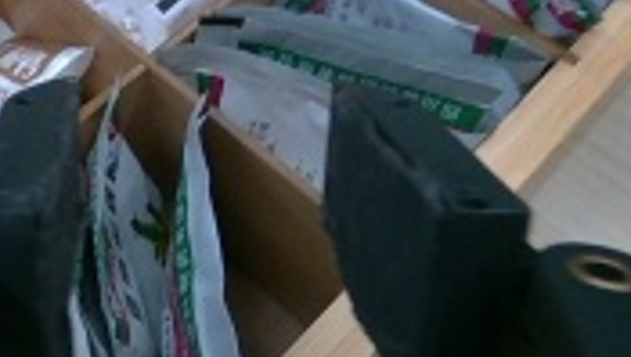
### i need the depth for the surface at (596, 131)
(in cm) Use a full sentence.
The surface at (596, 131) appears at a camera distance of 28.1 cm.

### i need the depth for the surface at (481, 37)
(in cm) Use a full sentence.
The surface at (481, 37) appears at a camera distance of 19.8 cm.

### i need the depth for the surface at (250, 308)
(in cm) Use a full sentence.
The surface at (250, 308) appears at a camera distance of 22.5 cm.

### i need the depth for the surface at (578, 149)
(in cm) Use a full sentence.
The surface at (578, 149) appears at a camera distance of 27.6 cm.

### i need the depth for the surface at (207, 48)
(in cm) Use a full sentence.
The surface at (207, 48) appears at a camera distance of 18.3 cm.

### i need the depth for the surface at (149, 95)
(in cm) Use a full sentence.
The surface at (149, 95) appears at a camera distance of 18.9 cm.

